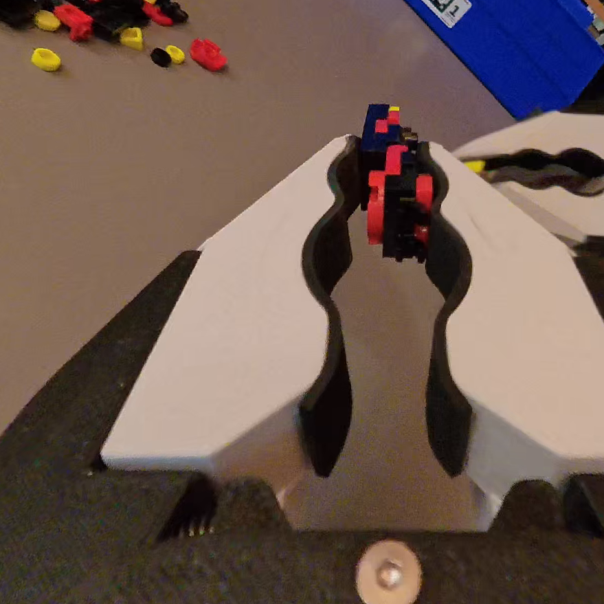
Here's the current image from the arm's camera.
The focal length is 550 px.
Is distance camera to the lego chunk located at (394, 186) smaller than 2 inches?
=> no
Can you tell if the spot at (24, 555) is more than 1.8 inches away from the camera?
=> yes
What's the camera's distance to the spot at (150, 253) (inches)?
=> ~7.2 inches
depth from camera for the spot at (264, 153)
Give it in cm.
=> ~23.8 centimetres
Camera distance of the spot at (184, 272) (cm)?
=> ~9.6 centimetres
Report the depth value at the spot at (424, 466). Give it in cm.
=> ~20.7 centimetres
